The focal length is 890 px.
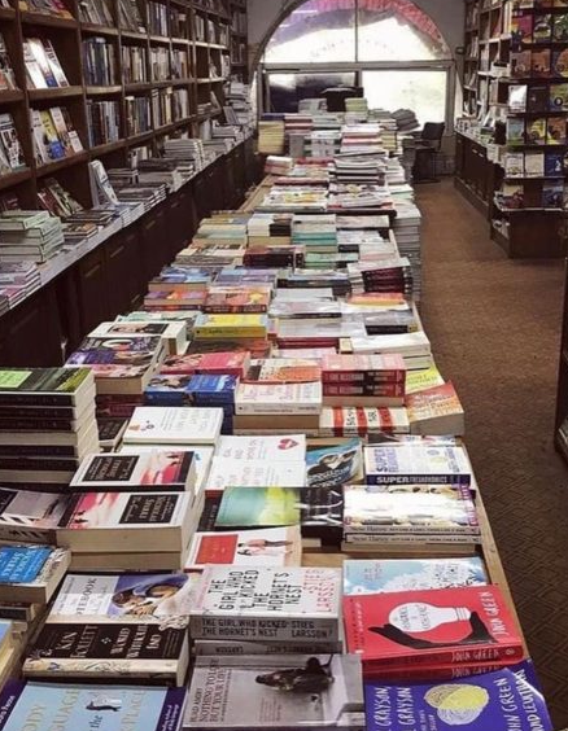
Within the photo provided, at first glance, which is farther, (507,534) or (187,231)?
(187,231)

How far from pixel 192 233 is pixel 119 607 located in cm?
692

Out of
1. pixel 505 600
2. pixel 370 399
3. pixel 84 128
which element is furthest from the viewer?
pixel 84 128

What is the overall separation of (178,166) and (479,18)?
6.23 metres

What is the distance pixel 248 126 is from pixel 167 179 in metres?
5.22

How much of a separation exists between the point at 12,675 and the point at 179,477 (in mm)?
501

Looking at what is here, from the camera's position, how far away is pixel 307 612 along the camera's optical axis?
140 cm

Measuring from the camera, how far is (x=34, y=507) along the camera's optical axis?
69.0 inches

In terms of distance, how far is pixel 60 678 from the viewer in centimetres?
137

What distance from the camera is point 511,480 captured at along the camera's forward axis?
3.79m

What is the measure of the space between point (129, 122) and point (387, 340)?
4088 mm

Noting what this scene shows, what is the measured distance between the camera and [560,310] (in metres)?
6.33

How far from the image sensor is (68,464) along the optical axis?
1882 millimetres

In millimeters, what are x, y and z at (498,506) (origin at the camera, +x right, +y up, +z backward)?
(869, -570, -3577)

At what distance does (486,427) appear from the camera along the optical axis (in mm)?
4329

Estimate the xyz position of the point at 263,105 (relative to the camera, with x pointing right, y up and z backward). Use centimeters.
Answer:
(-32, 409, -1405)

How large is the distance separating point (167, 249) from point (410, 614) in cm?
596

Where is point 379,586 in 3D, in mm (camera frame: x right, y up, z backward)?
(176, -409, -1637)

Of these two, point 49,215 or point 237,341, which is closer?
point 237,341

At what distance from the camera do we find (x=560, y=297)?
264 inches

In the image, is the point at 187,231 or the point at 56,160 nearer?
the point at 56,160

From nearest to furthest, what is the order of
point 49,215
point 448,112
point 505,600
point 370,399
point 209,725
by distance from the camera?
point 209,725
point 505,600
point 370,399
point 49,215
point 448,112

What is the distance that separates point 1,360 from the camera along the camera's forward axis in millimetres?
3603
